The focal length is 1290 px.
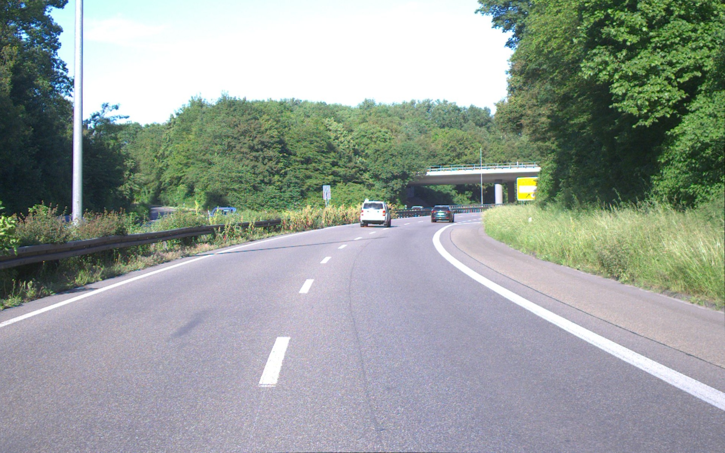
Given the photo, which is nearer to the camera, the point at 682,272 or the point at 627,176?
the point at 682,272

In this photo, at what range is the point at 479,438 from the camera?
345 inches

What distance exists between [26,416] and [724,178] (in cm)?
2772

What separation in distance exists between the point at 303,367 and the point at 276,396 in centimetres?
197

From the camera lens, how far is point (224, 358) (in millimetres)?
13018

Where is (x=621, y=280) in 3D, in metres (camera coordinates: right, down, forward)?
(5.62, 1.26, 27.79)

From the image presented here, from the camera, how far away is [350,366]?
490 inches

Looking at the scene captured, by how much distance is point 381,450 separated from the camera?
818 centimetres

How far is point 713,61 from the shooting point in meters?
35.9

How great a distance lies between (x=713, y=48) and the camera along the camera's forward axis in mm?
36305

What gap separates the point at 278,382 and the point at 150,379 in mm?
1164

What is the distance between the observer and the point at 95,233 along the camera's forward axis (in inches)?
1125

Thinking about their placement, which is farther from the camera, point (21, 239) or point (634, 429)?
point (21, 239)

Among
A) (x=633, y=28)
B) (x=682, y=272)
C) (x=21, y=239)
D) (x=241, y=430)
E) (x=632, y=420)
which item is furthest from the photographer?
(x=633, y=28)

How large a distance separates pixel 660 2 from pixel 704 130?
4.02 meters

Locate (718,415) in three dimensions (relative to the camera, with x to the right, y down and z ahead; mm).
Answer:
(2702, 1447, 9761)

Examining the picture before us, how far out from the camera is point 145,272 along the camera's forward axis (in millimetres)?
28190

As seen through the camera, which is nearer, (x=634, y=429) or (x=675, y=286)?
(x=634, y=429)

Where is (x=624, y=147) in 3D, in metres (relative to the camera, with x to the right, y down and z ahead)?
(10.34, -2.90, 50.52)

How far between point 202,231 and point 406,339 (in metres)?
28.5

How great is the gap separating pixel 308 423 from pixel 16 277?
1203 centimetres

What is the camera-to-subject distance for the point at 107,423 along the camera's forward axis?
9.12 metres

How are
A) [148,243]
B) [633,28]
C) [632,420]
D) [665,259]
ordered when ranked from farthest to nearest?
[633,28], [148,243], [665,259], [632,420]
